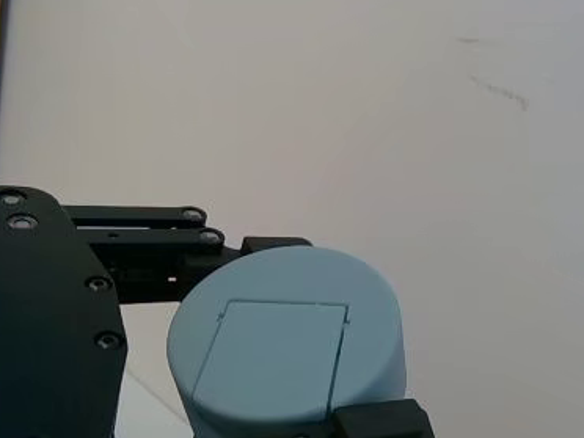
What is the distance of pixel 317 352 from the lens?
0.467 ft

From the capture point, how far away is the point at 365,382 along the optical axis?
0.137 m

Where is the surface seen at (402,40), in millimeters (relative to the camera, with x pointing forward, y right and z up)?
(397, 71, 114)

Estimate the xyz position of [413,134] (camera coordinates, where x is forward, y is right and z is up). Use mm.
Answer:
(396, 78, 54)

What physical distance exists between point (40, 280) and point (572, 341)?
0.987ft

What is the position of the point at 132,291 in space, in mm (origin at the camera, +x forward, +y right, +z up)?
(166, -43, -19)

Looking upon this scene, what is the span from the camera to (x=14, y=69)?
0.712m

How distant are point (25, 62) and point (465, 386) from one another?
0.584 m

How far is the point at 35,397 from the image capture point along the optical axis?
0.109 metres

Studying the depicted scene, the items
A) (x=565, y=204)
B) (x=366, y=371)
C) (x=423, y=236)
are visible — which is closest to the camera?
(x=366, y=371)

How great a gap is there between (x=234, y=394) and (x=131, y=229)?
55 mm

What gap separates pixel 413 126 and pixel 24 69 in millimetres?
496

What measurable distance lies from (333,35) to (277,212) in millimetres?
136

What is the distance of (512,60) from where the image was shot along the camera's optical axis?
1.157 feet

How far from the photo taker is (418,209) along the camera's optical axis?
0.397 meters

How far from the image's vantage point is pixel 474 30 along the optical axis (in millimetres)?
366

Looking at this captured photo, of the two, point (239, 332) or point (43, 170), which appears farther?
point (43, 170)

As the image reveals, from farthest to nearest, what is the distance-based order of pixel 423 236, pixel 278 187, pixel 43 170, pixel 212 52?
pixel 43 170 > pixel 212 52 > pixel 278 187 > pixel 423 236

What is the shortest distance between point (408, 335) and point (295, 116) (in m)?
0.176

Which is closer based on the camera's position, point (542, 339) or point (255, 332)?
point (255, 332)

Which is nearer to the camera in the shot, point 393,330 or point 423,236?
point 393,330

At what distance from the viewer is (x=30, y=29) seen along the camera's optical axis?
2.243 ft

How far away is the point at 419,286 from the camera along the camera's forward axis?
0.399 m
